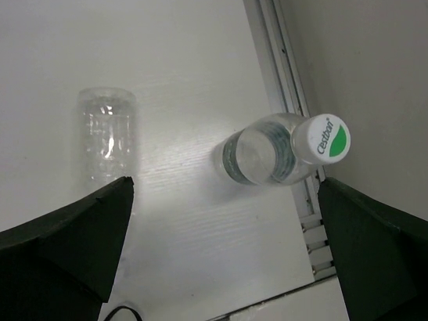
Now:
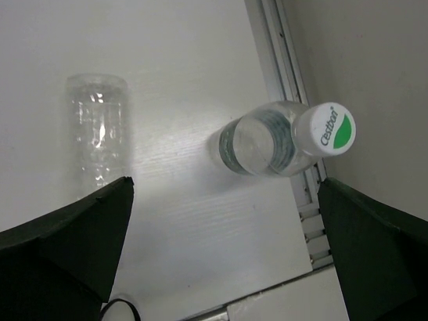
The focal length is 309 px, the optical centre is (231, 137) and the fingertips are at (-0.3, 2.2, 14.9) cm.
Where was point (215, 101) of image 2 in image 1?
[219, 114]
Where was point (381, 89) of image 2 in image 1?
[379, 103]
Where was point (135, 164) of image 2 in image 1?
[141, 174]
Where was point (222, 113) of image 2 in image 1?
[226, 125]
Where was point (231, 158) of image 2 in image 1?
[234, 168]
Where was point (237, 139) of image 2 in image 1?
[240, 150]
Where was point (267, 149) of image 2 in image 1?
[269, 159]
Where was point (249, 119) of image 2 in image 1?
[251, 131]
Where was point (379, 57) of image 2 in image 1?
[377, 73]
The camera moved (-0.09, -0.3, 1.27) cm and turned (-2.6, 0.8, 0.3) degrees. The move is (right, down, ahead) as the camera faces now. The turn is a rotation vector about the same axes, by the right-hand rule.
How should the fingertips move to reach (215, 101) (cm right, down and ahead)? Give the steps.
Match in image 1: (219, 114)
Lens distortion: small
Corrected for the turn = (219, 114) rotated by (2.6, -0.8, -0.3) degrees = (214, 100)
Disparity in x = 214 - 215 = -1 px, too small to triangulate
Estimated depth ≈ 39.8 cm
Right of the camera = (x - centre x) * depth / focal length = (215 - 231) * 39.8 / 309 = -2.1 cm
Down from the camera = (y - centre y) * depth / focal length = (101 - 137) * 39.8 / 309 = -4.6 cm
Offset = (right, down, depth) - fingertips = (-2.1, -4.6, 39.8) - (-0.3, 2.2, 14.9) = (-1.8, -6.8, 24.9) cm
Between the fingers? no
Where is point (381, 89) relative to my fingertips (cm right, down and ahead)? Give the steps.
Match in image 1: (379, 103)
Lens distortion: small
Corrected for the turn = (379, 103) rotated by (2.6, -0.8, -0.3) degrees = (374, 88)
Disparity in x = 374 - 381 = -7 px, too small to triangulate
Estimated depth ≈ 34.0 cm
Right of the camera ≈ 16.7 cm
Down from the camera ≈ -5.3 cm
Offset = (right, down, depth) - fingertips = (16.7, -5.3, 34.0) - (-0.3, 2.2, 14.9) = (17.0, -7.5, 19.1) cm
Between the fingers? no
